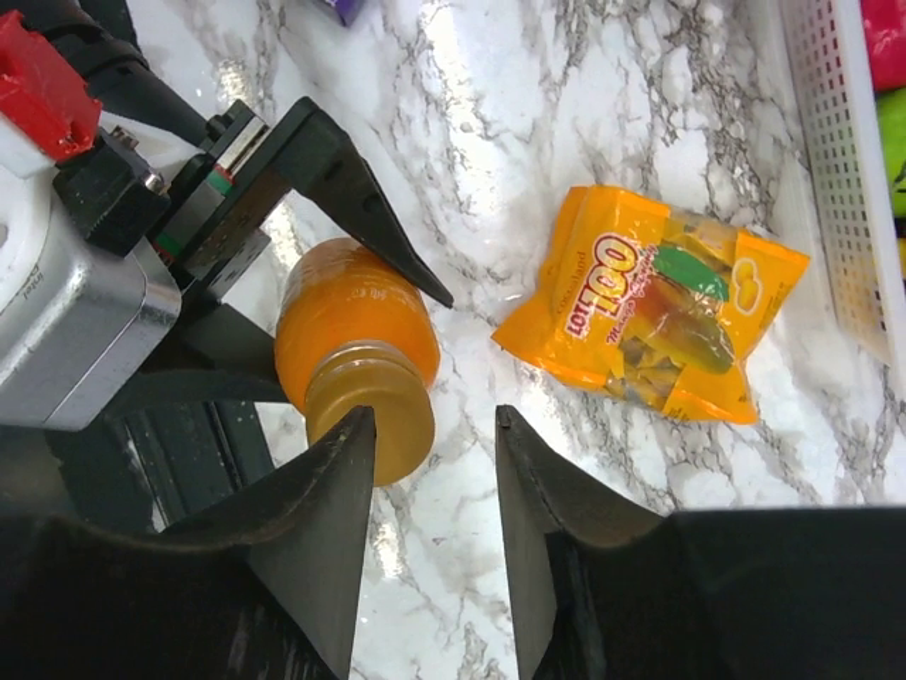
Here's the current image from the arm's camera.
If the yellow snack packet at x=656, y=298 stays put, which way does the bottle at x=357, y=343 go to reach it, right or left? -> Right.
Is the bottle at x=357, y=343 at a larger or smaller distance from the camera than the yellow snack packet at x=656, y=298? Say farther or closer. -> Closer.
